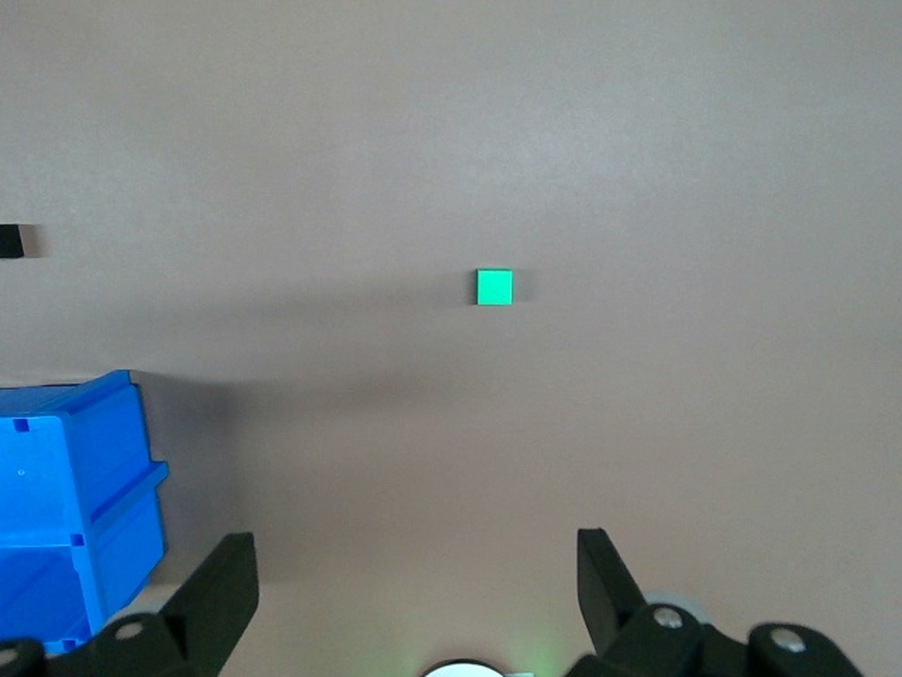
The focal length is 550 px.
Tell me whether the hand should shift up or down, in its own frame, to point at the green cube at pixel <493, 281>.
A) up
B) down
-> A
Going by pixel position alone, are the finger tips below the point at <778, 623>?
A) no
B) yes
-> A
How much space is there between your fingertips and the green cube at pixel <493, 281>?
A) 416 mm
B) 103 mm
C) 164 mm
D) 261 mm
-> A
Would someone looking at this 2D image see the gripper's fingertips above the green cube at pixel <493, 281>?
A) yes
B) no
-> B
